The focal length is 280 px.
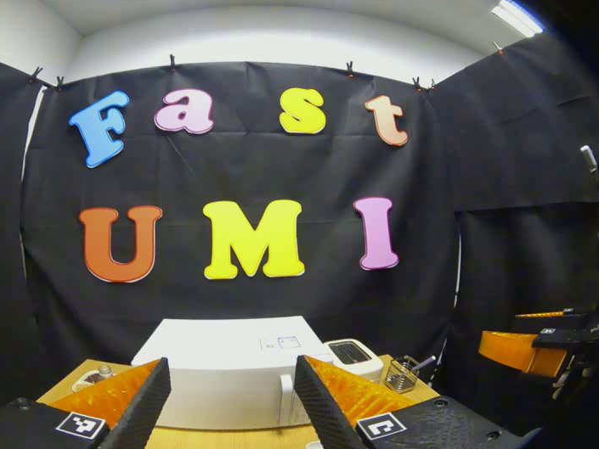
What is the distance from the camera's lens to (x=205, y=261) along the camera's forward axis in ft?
2.718

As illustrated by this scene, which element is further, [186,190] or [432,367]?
[432,367]

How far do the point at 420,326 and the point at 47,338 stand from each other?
1475 mm

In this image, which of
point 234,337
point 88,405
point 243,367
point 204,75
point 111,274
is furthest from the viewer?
point 204,75

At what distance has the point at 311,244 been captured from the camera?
938 mm

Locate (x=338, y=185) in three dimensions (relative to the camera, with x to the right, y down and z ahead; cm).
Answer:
(14.6, -16.1, 97.9)

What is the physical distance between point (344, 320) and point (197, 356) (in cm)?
62.4

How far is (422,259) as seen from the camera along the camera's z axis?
1015 millimetres

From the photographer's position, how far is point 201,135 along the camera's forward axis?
0.864 meters

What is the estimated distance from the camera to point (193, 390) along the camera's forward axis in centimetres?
38.2

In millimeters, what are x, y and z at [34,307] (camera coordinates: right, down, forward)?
(-911, 323, 564)

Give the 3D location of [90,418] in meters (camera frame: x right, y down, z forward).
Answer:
(-0.064, 0.073, 0.046)

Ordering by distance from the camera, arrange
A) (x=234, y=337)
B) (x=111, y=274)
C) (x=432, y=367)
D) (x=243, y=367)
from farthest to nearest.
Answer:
(x=432, y=367)
(x=111, y=274)
(x=234, y=337)
(x=243, y=367)

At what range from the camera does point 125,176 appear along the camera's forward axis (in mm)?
775

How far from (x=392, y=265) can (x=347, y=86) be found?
0.865 m

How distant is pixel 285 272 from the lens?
0.900m

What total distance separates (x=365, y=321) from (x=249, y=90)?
3.567ft

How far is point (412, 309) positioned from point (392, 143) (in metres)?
0.759

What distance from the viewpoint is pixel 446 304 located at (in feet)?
3.335

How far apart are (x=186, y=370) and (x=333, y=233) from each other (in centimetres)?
70.2

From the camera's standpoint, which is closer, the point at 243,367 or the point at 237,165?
the point at 243,367

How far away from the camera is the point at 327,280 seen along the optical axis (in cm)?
92.7

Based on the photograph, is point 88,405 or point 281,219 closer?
point 88,405
